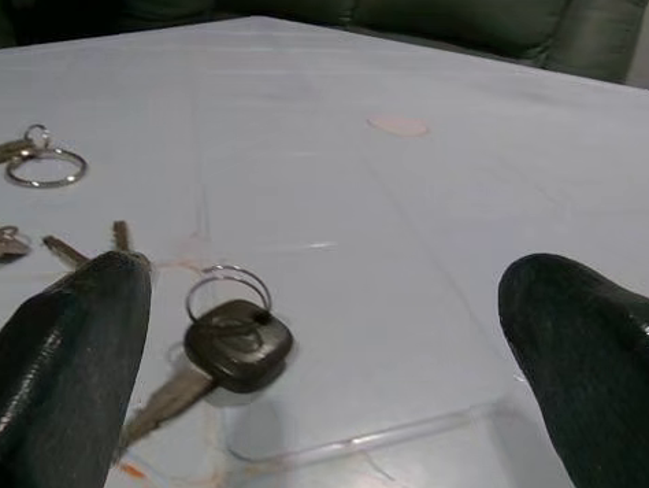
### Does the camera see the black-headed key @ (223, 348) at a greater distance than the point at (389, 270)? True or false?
False

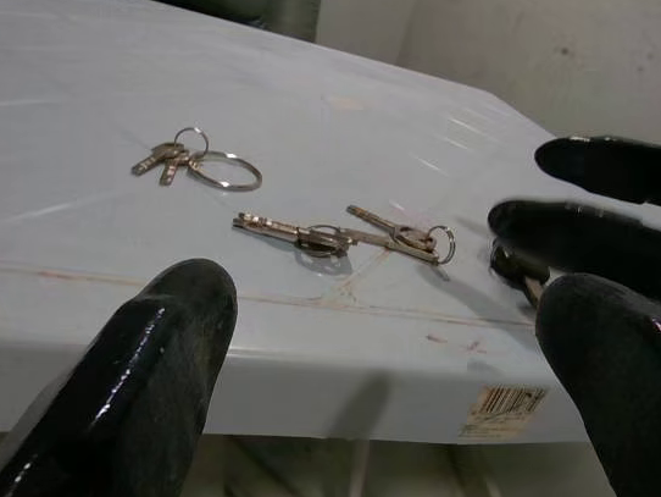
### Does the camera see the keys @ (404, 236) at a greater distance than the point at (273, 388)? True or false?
True

